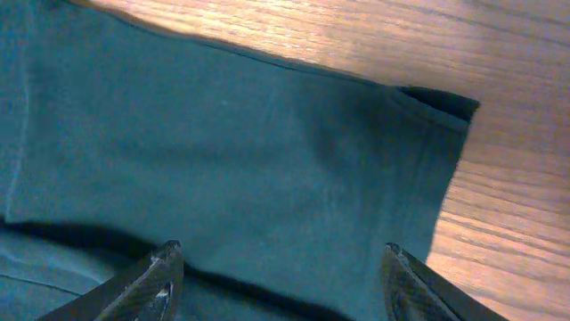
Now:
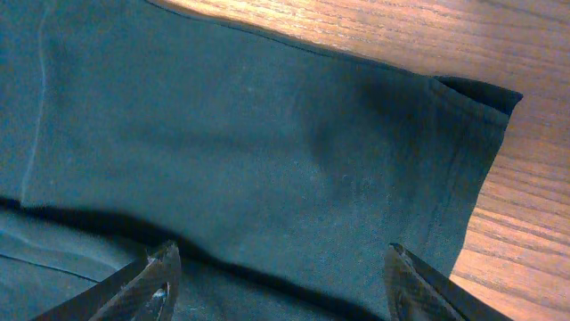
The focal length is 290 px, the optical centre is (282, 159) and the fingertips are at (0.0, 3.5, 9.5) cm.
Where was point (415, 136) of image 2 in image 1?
[381, 145]
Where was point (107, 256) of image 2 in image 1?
[89, 269]
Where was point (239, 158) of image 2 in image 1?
[215, 170]
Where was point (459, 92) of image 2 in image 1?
[420, 101]
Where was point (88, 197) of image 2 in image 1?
[72, 212]
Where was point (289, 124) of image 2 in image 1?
[262, 136]
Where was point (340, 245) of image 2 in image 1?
[315, 252]
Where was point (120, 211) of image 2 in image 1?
[103, 225]
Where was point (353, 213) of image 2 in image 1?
[325, 221]
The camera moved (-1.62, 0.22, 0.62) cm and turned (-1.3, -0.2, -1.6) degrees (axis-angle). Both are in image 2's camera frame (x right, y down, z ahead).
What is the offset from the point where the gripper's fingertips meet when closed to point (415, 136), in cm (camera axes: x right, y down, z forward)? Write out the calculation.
Match in image 1: (381, 145)
Lens distortion: small
With the camera's turn undone = (381, 145) rotated by (1.3, 0.2, 1.6) degrees = (383, 141)
Parallax in x = 383 − 415 = -32 px
Pixels from centre = 383 − 282 = 101 px
Depth = (focal length × move right − pixels from centre × move ahead) ÷ parallax = (290 × (-1.62) − 101 × 0.62) ÷ (-32) = (-469.8 − 62.62) ÷ (-32) = -532.42 ÷ (-32) = 16.6 cm
Right of the camera = (x − centre x) × depth ÷ focal length = (415 − 282) × 16.6 ÷ 290 = 7.6 cm
Down from the camera = (y − centre y) × depth ÷ focal length = (136 − 159) × 16.6 ÷ 290 = -1.3 cm
From the fingertips = (right, down, depth) − fingertips = (7.6, -1.3, 16.6) − (0.0, 3.5, 9.5) = (7.6, -4.8, 7.1) cm
If I closed now, would that point be between the fingertips? no
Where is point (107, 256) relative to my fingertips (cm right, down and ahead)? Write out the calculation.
Match in image 1: (89, 269)
Lens distortion: small
With the camera's turn undone = (89, 269) rotated by (1.3, 0.2, 1.6) degrees = (89, 256)
Parallax in x = 89 − 107 = -18 px
Pixels from centre = 89 − 282 = -193 px
Depth = (focal length × move right − pixels from centre × move ahead) ÷ parallax = (290 × (-1.62) − (-193) × 0.62) ÷ (-18) = (-469.8 − (-119.66)) ÷ (-18) = -350.14 ÷ (-18) = 19.5 cm
Right of the camera ≈ -12.0 cm
Down from the camera ≈ 6.6 cm
From the fingertips = (right, down, depth) − fingertips = (-12.0, 6.6, 19.5) − (0.0, 3.5, 9.5) = (-12.0, 3.1, 10.0) cm
If I closed now, would that point be between the fingertips? no
